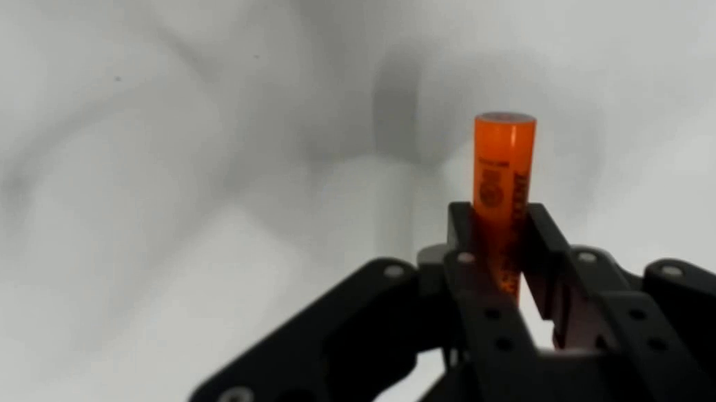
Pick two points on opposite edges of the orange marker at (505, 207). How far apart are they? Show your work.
True size ≈ 1.6 cm
Endpoints: (472, 204), (525, 209)
Size in the image = √((525 − 472)² + (209 − 204)²) = 53 px
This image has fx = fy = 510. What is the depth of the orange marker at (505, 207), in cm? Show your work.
Depth = focal length × true size ÷ size in the image = 510 × 1.6 ÷ 53 = 15.4 cm
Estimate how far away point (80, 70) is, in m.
0.195
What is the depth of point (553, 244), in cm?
13.6
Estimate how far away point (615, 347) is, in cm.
9.0
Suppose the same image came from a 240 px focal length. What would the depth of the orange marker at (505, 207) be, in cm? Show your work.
Depth = focal length × true size ÷ size in the image = 240 × 1.6 ÷ 53 = 7.2 cm
